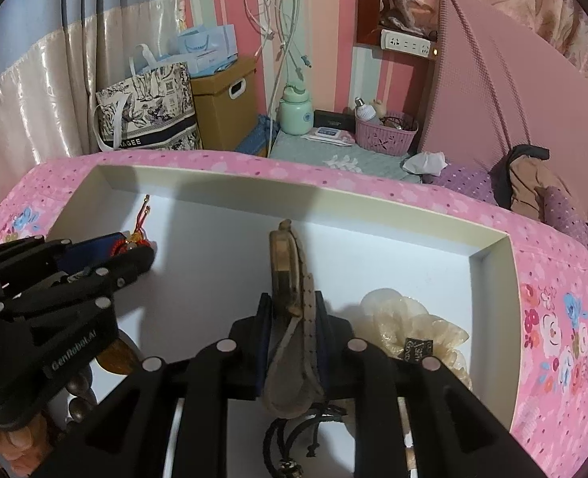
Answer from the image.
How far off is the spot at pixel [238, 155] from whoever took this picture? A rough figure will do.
8 inches
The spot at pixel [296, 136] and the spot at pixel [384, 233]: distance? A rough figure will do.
27 inches
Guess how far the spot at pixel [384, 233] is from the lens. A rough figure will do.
6 inches
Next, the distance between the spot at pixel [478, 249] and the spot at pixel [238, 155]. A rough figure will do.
8 inches
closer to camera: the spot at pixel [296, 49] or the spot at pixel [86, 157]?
the spot at pixel [86, 157]
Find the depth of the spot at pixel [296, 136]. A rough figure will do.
30 inches
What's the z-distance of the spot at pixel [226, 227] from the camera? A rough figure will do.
7 inches
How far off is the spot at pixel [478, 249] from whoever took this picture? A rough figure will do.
5 inches
